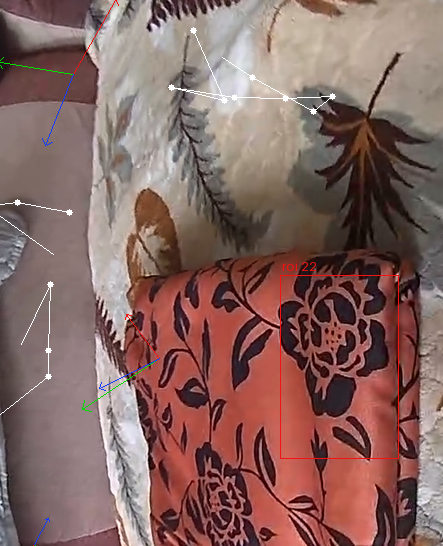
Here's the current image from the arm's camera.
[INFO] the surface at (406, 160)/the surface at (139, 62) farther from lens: the surface at (139, 62)
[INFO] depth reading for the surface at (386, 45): 26.2 centimetres
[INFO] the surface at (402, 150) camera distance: 25.8 centimetres
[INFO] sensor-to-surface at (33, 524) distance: 62.4 centimetres
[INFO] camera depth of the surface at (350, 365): 22.6 centimetres
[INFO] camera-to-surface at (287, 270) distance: 26.4 centimetres
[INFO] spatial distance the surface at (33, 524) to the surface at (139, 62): 60.6 centimetres
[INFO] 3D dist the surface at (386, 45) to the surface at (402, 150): 6.7 centimetres
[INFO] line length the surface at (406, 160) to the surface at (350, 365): 11.5 centimetres
